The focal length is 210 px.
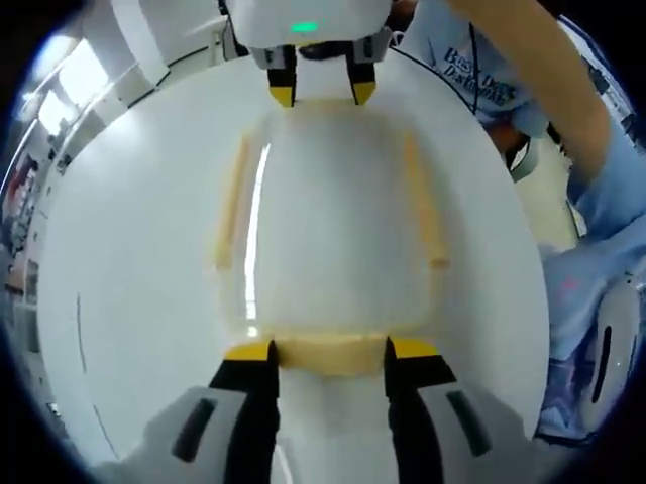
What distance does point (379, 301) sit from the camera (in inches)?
5.07

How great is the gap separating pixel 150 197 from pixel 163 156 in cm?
6.0

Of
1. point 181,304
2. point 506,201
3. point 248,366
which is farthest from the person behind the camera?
point 506,201

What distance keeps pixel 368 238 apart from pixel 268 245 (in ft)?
0.23

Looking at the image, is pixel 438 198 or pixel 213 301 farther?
pixel 438 198

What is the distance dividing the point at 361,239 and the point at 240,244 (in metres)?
0.09

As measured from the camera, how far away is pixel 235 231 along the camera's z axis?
0.488 ft

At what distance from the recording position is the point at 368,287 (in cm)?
13.2

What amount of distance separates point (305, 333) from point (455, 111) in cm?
29.1

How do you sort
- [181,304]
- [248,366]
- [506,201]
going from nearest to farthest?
[248,366] → [181,304] → [506,201]

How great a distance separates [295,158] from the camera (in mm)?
169

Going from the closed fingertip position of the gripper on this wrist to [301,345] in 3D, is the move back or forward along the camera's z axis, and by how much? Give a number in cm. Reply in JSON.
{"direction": "back", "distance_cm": 1.9}

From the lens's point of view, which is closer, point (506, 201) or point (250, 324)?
point (250, 324)

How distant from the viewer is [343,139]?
175 mm

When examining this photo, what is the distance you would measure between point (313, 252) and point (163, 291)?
13.2 centimetres

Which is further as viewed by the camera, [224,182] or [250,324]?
[224,182]

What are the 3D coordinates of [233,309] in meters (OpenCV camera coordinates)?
(-0.064, 0.046, 0.130)

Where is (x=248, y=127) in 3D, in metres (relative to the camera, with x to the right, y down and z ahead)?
(-0.083, -0.119, 0.188)

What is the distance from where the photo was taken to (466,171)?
16.2cm

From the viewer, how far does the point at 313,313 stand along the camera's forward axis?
0.420 ft

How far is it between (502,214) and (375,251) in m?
0.13

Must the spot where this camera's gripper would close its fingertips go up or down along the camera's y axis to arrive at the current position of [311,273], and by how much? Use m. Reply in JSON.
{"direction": "up", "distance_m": 0.030}

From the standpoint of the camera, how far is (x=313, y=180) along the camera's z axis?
16.0 cm

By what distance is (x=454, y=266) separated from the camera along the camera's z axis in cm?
13.4

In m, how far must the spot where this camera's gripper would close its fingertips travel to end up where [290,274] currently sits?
0.04

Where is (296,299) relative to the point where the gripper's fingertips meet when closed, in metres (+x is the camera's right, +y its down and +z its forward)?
(-0.018, -0.013, 0.007)

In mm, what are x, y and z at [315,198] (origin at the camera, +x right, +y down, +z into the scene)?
(-9, -32, 155)
